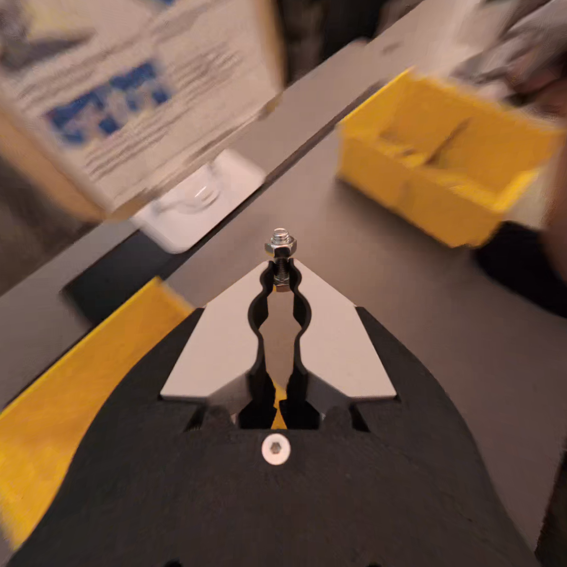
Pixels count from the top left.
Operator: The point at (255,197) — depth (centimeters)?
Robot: roughly 46.4 cm
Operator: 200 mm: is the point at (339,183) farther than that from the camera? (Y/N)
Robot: Y
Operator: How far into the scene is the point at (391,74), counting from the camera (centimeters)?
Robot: roughly 61.6 cm
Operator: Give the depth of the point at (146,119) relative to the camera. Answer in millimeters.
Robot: roughly 261 mm
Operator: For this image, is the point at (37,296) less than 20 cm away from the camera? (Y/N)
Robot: N
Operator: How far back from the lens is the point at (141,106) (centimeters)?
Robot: roughly 25.4 cm
